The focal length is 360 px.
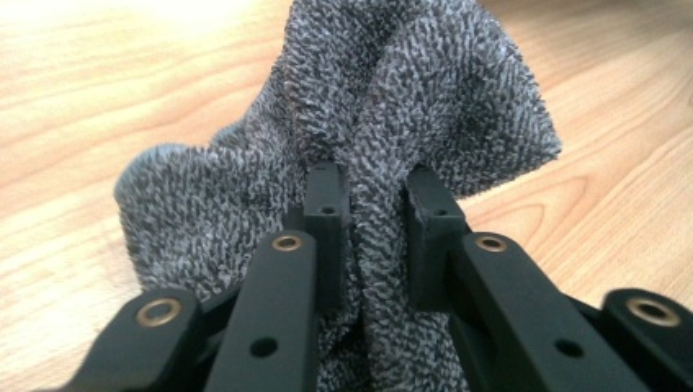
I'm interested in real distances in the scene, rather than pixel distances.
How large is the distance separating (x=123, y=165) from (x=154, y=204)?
0.049 metres

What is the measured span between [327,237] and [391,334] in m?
0.031

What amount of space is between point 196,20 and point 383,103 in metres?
0.134

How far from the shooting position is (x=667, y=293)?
16.6 cm

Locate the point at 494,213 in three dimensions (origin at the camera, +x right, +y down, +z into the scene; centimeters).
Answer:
(6.9, 0.8, 16.4)

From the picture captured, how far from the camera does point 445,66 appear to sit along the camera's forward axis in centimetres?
9.1

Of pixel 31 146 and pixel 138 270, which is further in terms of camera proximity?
pixel 31 146

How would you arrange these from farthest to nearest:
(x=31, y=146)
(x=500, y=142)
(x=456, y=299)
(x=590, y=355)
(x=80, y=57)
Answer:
(x=80, y=57) → (x=31, y=146) → (x=500, y=142) → (x=456, y=299) → (x=590, y=355)

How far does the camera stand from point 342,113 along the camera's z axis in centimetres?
10.3

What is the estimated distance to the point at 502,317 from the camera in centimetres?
5.7

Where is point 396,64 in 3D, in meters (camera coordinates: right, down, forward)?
(0.013, -0.034, 0.091)

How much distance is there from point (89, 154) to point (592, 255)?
22.0 cm

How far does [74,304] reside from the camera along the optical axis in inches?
4.35

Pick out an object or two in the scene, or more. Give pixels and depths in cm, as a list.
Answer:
- cloth (409, 98): 9.2 cm

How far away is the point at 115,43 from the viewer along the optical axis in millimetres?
158

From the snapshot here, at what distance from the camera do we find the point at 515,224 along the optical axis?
0.164 m

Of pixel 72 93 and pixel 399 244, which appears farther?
pixel 72 93

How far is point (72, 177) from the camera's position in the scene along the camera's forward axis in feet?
0.417
